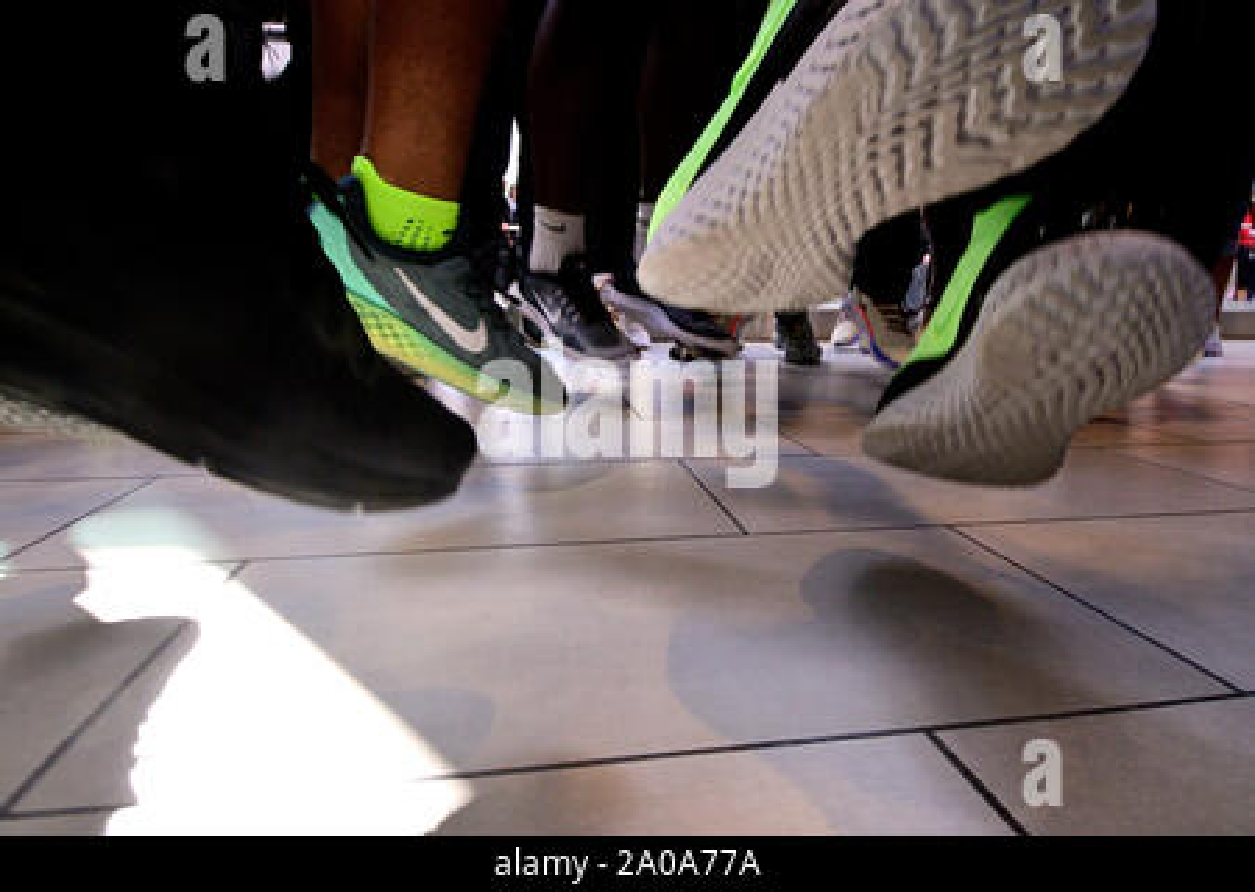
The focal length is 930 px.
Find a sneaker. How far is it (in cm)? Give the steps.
Position in the image: (433, 310)
Edge pixels: (310, 207), (559, 411)
Apparent span = √((559 − 310)² + (411 − 207)²) = 322 px
Physical span ≈ 26.6 cm
Depth = focal length × physical span ÷ apparent span = 930 × 26.6 ÷ 322 = 76.8 cm
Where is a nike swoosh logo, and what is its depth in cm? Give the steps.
Position in the image: (447, 321)
Edge pixels: (394, 271), (486, 349)
Apparent span = √((486 − 394)² + (349 − 271)²) = 121 px
Physical span ≈ 10.0 cm
Depth = focal length × physical span ÷ apparent span = 930 × 10.0 ÷ 121 = 76.9 cm
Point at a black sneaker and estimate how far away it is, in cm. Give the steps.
Position in the image: (670, 319)
Edge pixels: (603, 285), (737, 352)
Apparent span = √((737 − 603)² + (352 − 285)²) = 150 px
Physical span ≈ 23.3 cm
Depth = focal length × physical span ÷ apparent span = 930 × 23.3 ÷ 150 = 144.5 cm
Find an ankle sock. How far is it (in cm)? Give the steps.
Position in the image: (405, 213)
Edge pixels: (355, 174), (450, 241)
Apparent span = √((450 − 355)² + (241 − 174)²) = 116 px
Physical span ≈ 9.5 cm
Depth = focal length × physical span ÷ apparent span = 930 × 9.5 ÷ 116 = 76.2 cm
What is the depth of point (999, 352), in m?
0.43
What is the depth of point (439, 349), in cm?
76.7
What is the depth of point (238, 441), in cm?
43.3
